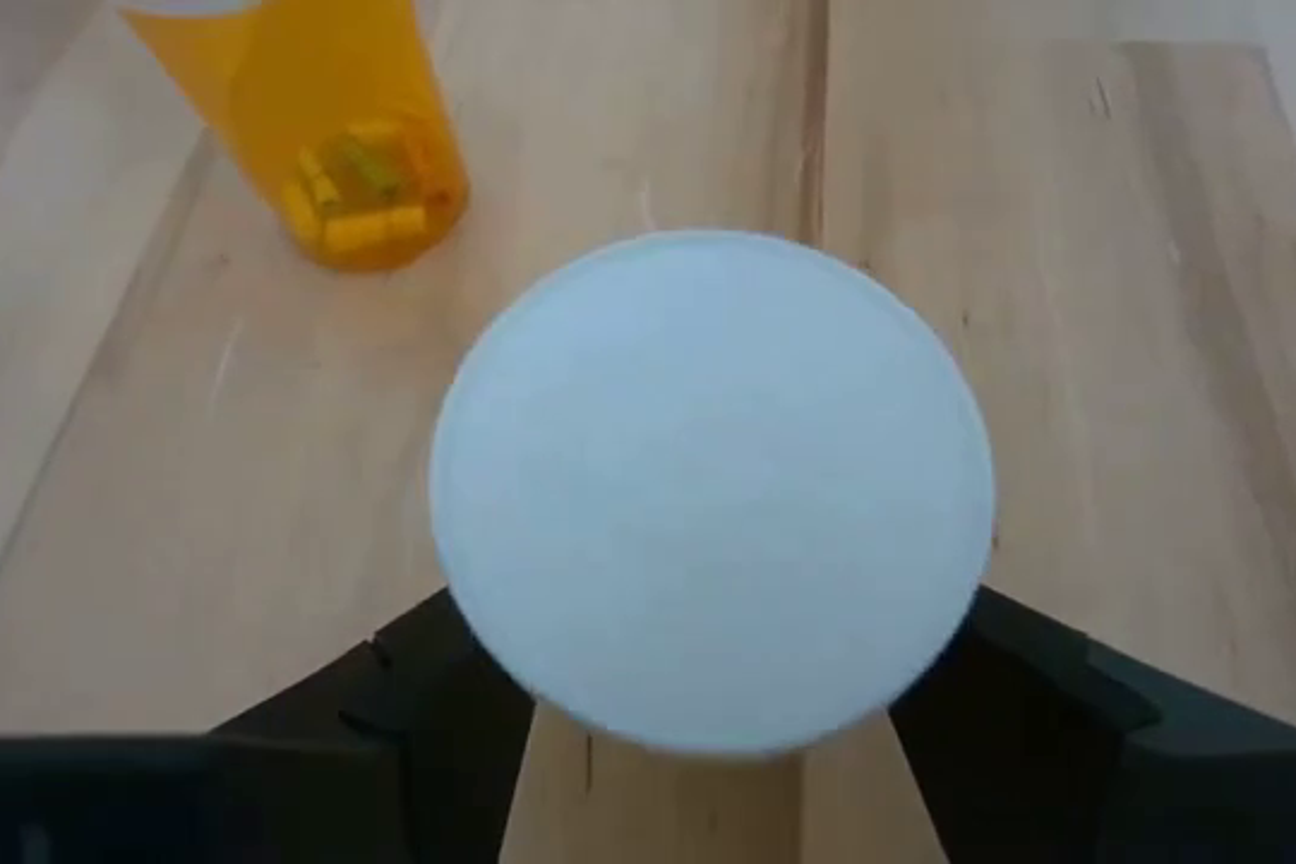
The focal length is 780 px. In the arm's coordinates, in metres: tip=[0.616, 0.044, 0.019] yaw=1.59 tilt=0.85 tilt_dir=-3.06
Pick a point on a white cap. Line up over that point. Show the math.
White cap: at (601, 699)
Going straight down, the gripper lands at: (713, 569)
Gap right in the image ≈ -0.010 m
Gap up in the image ≈ -0.026 m
Image right, in the arm's axes = (cos(yaw), sin(yaw)) = (cos(1.59), sin(1.59)) = (-0.019, 1.000)
Image up, in the arm's axes = (-sin(yaw), cos(yaw)) = (-1.000, -0.019)
Move = gap right × image right + gap up × image up = -0.010 × (-0.019, 1.000) + (-0.026) × (-1.000, -0.019) = (0.026, -0.010) m
Goal = tip + move = (0.616, 0.044) + (0.026, -0.010) = (0.642, 0.034) m
Distance to move = √(0.026² + (-0.010)²) = 0.028 m
Lined up before the move (within 0.02 m)? 0.028 ≥ 0.02, so no
